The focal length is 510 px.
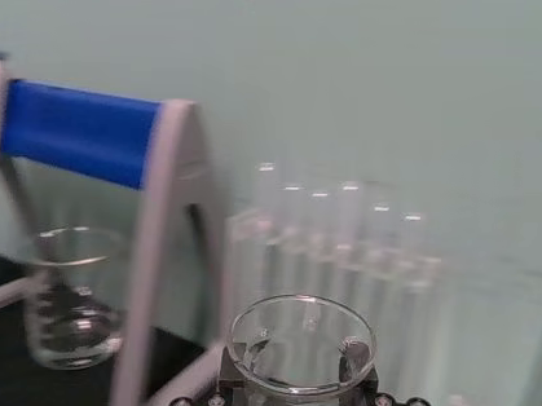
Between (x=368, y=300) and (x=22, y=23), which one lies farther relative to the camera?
(x=22, y=23)

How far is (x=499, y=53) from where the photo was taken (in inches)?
13.15

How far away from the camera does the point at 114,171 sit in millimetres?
405

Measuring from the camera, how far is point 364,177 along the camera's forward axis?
407 millimetres

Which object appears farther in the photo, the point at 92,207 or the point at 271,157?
the point at 92,207

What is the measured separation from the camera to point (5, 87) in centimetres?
46.2

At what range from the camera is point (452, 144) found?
0.36 m

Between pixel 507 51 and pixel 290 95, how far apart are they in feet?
0.55

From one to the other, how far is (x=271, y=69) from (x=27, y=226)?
0.37 m

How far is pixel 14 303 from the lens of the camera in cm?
60.2

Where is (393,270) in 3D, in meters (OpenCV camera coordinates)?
(0.083, 0.046, 0.346)

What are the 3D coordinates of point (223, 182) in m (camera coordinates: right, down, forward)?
(-0.045, -0.019, 0.484)

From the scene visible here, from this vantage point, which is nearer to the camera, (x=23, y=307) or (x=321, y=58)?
(x=321, y=58)

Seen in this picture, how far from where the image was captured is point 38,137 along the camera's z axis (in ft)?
1.47

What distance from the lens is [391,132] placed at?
386 millimetres

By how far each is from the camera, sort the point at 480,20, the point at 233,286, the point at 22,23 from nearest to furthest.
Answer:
1. the point at 480,20
2. the point at 233,286
3. the point at 22,23

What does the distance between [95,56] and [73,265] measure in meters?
0.23

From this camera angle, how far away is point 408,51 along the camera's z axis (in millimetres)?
365

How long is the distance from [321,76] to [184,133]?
0.12m

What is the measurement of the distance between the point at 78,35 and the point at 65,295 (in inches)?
10.73

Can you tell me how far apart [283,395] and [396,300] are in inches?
11.67

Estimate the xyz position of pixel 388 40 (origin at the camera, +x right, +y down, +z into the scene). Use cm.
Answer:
(8.6, -11.9, 37.1)

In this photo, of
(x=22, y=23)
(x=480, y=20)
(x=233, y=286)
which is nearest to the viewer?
(x=480, y=20)
